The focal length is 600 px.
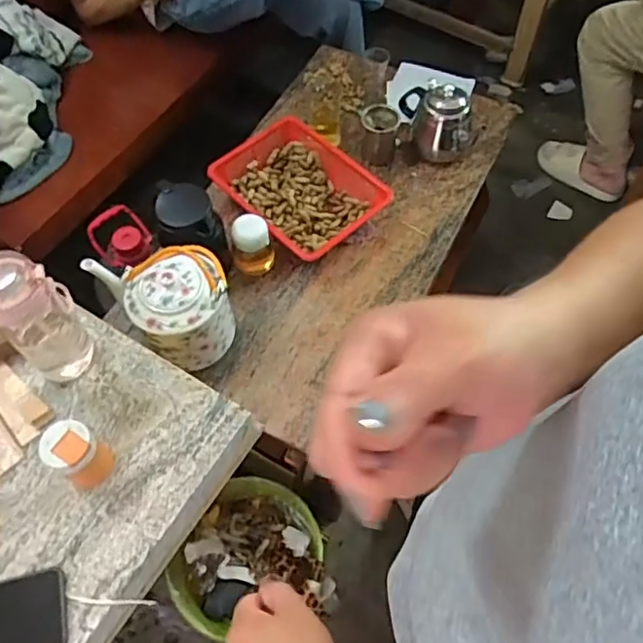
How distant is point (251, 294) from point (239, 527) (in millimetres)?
461

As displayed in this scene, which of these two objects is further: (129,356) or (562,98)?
(562,98)

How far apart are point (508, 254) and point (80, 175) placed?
1.189 metres

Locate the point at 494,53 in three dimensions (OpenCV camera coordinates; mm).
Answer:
(594, -922, 2063)

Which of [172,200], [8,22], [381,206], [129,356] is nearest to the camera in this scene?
[129,356]

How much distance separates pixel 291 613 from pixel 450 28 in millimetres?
2045

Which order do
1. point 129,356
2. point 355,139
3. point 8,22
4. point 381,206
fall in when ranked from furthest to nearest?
point 8,22
point 355,139
point 381,206
point 129,356

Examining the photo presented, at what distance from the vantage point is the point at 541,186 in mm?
1798

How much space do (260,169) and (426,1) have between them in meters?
1.372

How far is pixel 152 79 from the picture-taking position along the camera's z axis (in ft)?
5.896

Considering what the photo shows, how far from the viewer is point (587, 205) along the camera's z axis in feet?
5.844

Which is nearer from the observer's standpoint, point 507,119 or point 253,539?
point 253,539

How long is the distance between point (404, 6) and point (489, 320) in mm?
2176

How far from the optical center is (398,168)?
4.173 feet

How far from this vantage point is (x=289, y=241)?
1094 mm

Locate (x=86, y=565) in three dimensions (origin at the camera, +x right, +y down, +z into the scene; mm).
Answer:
(-241, 250, 615)

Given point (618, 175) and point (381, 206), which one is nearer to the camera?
point (381, 206)

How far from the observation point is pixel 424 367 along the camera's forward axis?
0.211 m

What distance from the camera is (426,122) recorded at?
1202 mm

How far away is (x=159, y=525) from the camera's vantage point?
63.4cm

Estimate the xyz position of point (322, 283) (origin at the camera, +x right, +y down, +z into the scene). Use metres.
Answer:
(0.003, -0.070, 1.114)

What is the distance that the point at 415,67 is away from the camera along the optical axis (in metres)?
1.418

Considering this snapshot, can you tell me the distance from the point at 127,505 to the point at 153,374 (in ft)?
0.502
